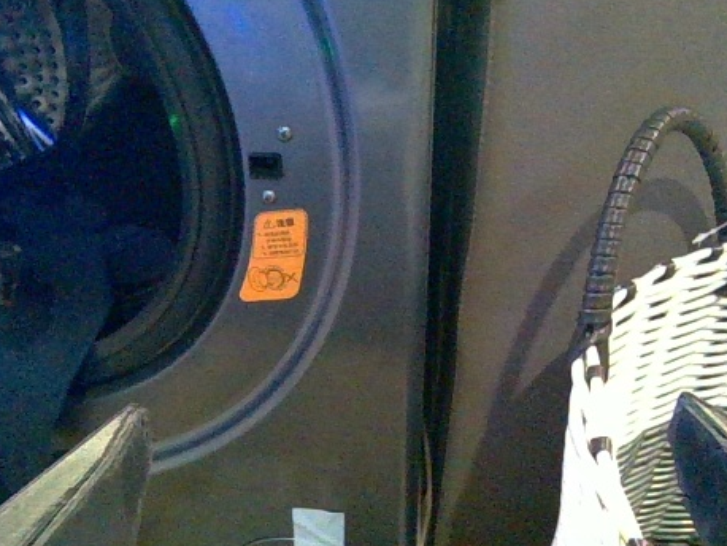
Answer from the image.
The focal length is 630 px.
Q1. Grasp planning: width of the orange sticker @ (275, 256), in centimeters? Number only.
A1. 3.2

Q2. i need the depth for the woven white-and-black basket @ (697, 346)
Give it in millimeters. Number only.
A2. 358

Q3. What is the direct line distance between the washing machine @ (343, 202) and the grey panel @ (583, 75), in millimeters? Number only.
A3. 140

